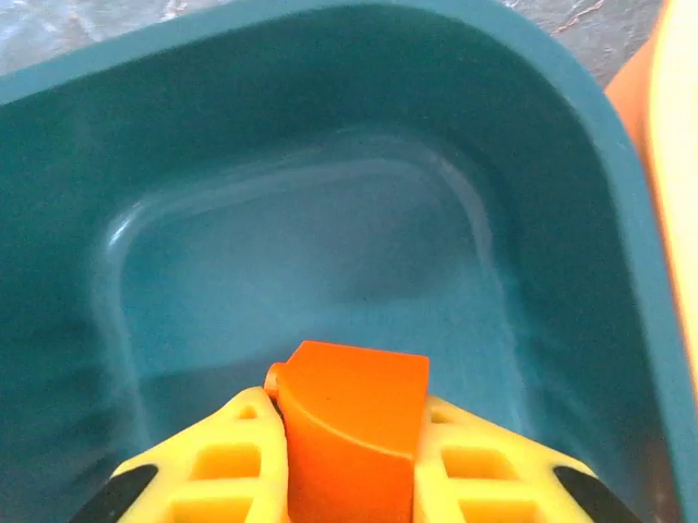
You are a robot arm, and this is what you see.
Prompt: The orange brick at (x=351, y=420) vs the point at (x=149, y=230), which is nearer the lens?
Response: The orange brick at (x=351, y=420).

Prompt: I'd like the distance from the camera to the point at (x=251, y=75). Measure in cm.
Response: 9.1cm.

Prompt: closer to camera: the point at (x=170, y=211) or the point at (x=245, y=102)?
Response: The point at (x=245, y=102).

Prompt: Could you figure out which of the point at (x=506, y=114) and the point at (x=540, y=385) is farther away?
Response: The point at (x=540, y=385).

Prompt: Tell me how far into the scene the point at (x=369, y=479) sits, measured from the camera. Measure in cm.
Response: 6.5cm.

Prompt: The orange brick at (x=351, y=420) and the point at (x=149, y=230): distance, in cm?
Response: 10.9cm.

